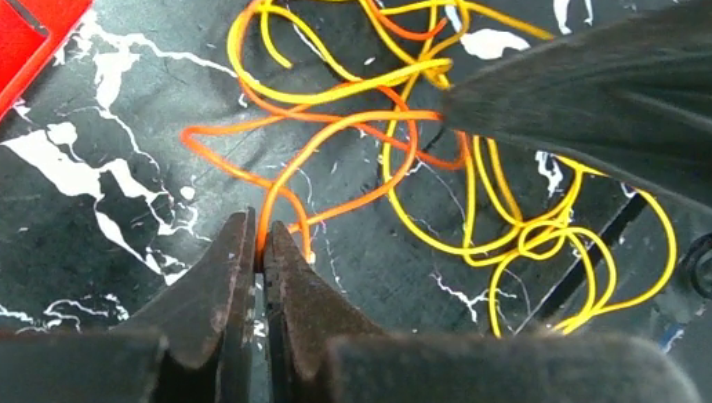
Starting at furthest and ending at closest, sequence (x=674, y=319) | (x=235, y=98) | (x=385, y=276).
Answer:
(x=674, y=319)
(x=385, y=276)
(x=235, y=98)

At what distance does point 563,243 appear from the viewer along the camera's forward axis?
0.901ft

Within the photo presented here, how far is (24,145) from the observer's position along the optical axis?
0.535 ft

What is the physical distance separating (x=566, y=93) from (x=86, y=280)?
145 mm

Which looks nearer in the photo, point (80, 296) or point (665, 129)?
point (665, 129)

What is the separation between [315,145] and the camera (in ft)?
0.686

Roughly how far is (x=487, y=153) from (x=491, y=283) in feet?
0.175

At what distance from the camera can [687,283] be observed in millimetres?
319

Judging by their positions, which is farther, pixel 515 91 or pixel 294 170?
pixel 294 170

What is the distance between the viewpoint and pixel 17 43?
127mm

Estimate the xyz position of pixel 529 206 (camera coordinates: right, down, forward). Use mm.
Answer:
(71, 1, 262)

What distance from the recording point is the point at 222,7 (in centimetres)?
18.5

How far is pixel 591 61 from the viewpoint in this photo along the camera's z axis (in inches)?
4.55

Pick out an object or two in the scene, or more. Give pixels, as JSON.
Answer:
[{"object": "orange cable", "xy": [313, 115]}]

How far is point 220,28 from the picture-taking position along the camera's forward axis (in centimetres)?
18.6

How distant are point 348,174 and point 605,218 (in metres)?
0.133

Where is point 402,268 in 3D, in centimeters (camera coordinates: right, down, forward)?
(1.7, 2.5, 23.6)

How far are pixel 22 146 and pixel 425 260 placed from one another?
151 mm
